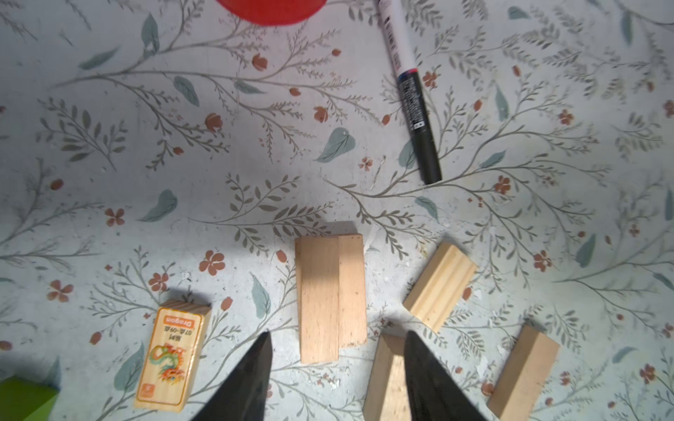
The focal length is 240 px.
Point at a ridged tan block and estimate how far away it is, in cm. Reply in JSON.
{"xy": [439, 286], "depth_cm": 18.3}
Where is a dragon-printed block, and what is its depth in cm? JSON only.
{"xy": [171, 357], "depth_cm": 15.2}
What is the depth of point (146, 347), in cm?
16.2
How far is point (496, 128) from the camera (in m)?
0.208
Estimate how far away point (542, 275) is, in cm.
21.5
